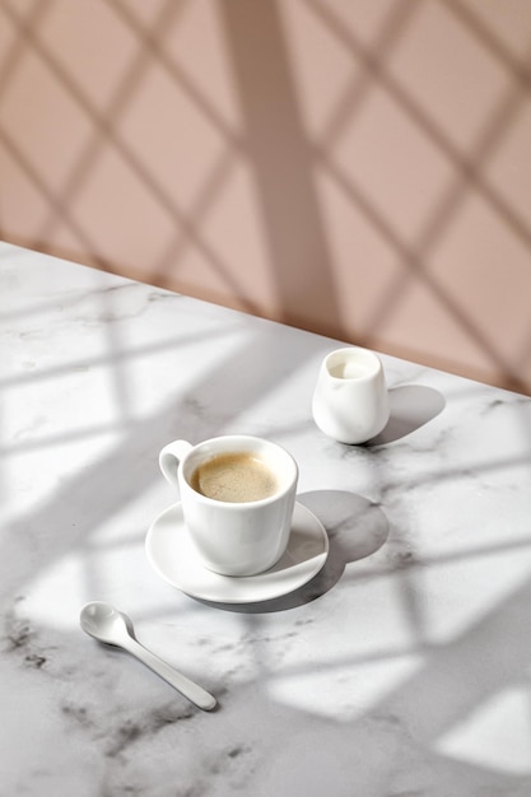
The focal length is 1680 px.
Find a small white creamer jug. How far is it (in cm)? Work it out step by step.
Pixel: (350, 396)
Endpoints: (350, 443), (352, 346)
Span in pixels = sqrt((352 - 350)^2 + (443 - 346)^2) = 97 px
True span ≈ 7.0 cm
Depth = focal length * true span / span in pixels = 1680 * 7.0 / 97 = 121.2 cm
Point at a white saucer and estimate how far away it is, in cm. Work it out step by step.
Pixel: (229, 587)
Endpoints: (148, 559), (324, 562)
Span in pixels = sqrt((324 - 148)^2 + (562 - 559)^2) = 176 px
True span ≈ 11.4 cm
Depth = focal length * true span / span in pixels = 1680 * 11.4 / 176 = 108.8 cm
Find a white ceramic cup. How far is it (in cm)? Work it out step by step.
Pixel: (229, 520)
Endpoints: (185, 441), (270, 567)
Span in pixels = sqrt((270 - 185)^2 + (567 - 441)^2) = 152 px
True span ≈ 9.6 cm
Depth = focal length * true span / span in pixels = 1680 * 9.6 / 152 = 106.1 cm
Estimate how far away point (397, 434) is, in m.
1.243
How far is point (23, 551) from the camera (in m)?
1.112
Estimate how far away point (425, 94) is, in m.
1.223
